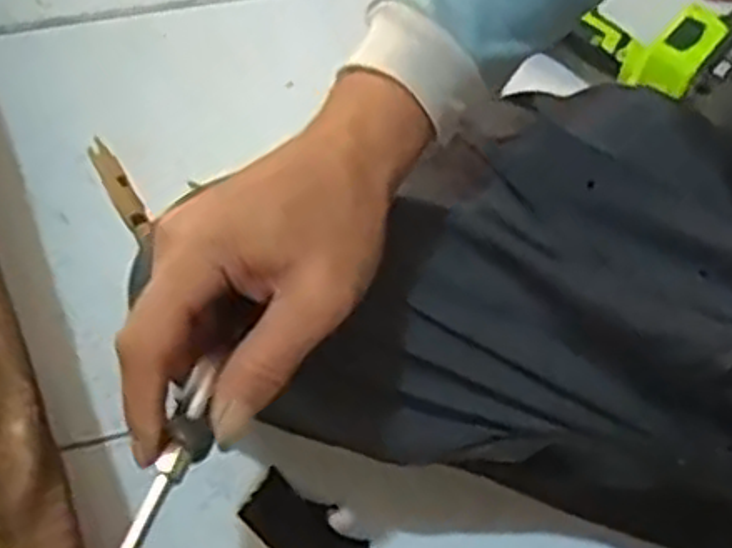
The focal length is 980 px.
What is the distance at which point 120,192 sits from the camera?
0.72m

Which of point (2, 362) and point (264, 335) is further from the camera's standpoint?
point (2, 362)

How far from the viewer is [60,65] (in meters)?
0.81

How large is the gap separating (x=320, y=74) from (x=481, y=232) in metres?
0.39

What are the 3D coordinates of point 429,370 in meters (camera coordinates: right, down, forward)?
(0.032, 0.049, 0.490)

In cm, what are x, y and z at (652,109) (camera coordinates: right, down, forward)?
(15.0, -8.6, 52.0)

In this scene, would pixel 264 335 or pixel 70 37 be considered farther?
pixel 70 37

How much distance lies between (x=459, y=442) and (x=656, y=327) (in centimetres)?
11.9

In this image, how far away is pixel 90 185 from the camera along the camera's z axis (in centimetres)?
74.6

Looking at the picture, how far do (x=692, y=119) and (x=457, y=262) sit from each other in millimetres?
143

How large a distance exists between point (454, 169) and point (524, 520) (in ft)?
0.76

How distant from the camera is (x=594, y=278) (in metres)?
0.45

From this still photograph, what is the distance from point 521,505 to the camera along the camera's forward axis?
1.987 ft

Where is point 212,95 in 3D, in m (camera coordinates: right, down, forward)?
(-0.127, -0.147, 0.814)

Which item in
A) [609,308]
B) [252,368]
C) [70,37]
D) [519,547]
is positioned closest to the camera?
[252,368]

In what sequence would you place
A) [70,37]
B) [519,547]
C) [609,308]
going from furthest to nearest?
[70,37], [519,547], [609,308]

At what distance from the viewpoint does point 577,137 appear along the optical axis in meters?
0.51

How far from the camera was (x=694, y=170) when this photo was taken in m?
0.47

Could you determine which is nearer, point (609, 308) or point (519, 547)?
point (609, 308)

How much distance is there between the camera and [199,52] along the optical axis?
32.69 inches

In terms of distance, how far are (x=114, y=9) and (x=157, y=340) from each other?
54.7 cm

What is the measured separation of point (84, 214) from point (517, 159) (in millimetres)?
372

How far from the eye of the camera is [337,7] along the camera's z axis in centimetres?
85.2
